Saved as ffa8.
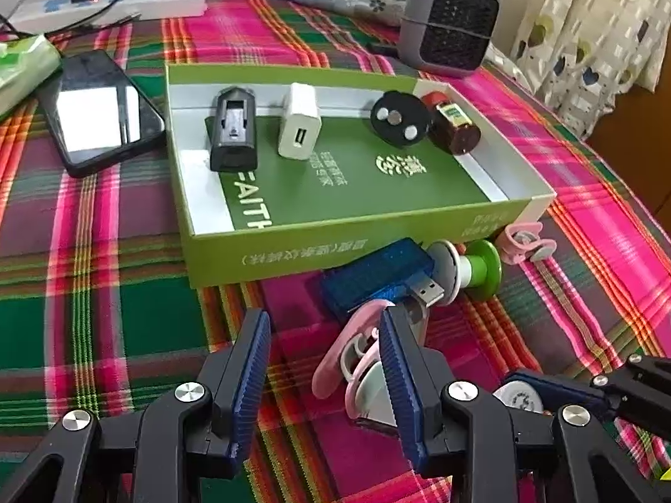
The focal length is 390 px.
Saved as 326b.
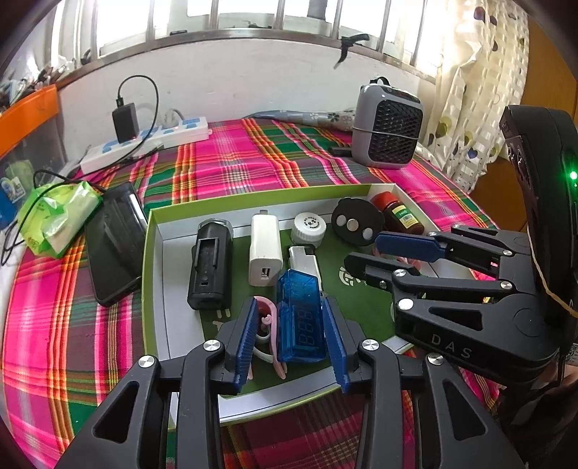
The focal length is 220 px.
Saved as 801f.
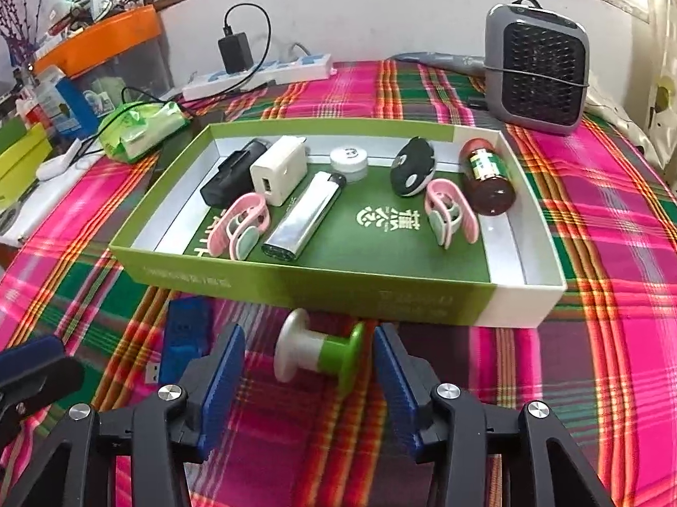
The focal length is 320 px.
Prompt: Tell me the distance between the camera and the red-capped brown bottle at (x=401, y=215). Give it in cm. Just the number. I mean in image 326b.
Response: 19.2

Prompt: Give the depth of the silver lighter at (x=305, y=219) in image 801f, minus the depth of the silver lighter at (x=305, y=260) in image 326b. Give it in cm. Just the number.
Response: 2.5

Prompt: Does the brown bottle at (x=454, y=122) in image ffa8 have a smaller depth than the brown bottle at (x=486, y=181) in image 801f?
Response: no

